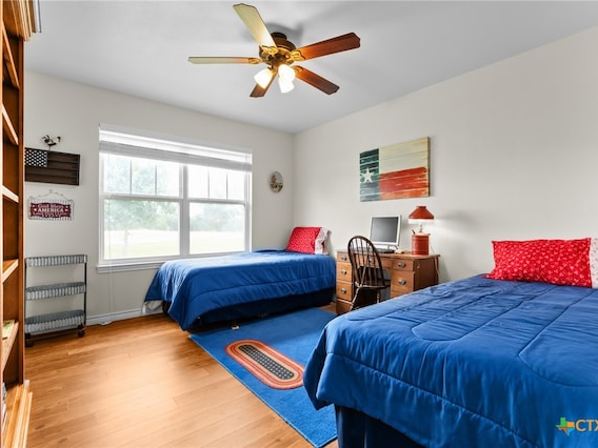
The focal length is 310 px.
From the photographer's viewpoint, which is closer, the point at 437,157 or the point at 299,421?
the point at 299,421

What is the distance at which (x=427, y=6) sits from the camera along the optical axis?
202cm

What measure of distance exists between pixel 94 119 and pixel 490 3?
3.65m

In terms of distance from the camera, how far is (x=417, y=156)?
332 centimetres

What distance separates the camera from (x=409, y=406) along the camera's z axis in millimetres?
1109

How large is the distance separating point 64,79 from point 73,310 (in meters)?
2.28

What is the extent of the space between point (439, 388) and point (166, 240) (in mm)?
3540

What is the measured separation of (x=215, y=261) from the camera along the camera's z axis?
355cm

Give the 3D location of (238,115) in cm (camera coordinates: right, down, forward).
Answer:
(-78, -141, 411)

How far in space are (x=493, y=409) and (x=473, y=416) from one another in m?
0.07

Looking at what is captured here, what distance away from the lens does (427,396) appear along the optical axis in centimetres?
107

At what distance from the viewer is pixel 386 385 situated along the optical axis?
3.89 ft

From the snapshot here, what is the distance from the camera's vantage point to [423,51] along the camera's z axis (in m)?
2.55

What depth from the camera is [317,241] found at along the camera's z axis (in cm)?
432

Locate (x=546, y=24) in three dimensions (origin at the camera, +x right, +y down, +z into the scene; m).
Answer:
(1.77, -1.43, 2.19)

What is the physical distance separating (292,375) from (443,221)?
6.83ft

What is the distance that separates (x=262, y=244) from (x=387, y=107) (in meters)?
2.51

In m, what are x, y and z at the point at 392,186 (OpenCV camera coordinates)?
(1.07, -0.43, 3.57)

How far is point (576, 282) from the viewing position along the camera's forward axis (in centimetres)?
204

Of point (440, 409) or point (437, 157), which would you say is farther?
point (437, 157)

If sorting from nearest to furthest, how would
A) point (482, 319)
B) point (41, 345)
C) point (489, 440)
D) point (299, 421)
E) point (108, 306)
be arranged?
1. point (489, 440)
2. point (482, 319)
3. point (299, 421)
4. point (41, 345)
5. point (108, 306)

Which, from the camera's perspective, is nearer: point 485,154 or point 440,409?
point 440,409

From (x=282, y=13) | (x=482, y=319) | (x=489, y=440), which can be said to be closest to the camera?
(x=489, y=440)
